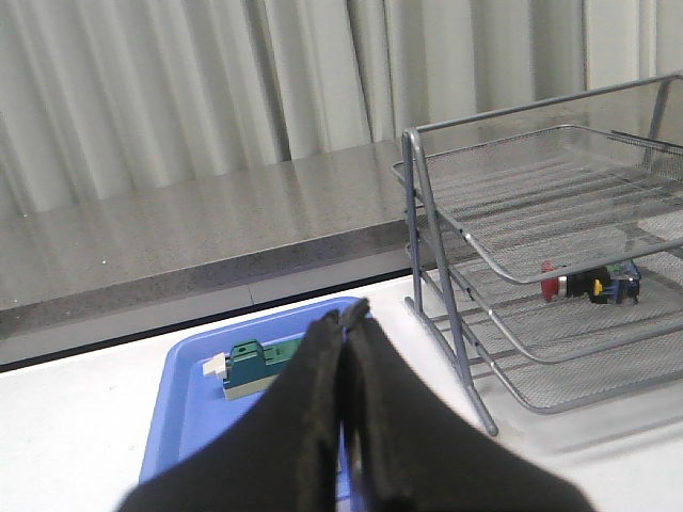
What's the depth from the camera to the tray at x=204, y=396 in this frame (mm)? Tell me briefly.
The tray at x=204, y=396 sits about 606 mm away.
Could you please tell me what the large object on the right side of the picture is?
It is a grey metal rack with wire mesh shelves.
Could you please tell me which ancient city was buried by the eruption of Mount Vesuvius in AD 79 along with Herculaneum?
Pompeii
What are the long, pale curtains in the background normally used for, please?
Curtains are normally used to block light or give privacy.
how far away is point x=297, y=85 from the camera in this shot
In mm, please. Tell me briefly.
The depth is 1278 mm.
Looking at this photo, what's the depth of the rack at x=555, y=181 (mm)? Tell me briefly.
The camera is 623 mm from the rack at x=555, y=181.
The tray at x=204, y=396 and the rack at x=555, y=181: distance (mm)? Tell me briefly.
That's roughly 481 mm.
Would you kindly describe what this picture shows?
A dark, blurry gripper reaches over a white surface toward a blue tray holding a green and white object, with a wire mesh rack holding a red, black and yellow object to the right and pale curtains behind.
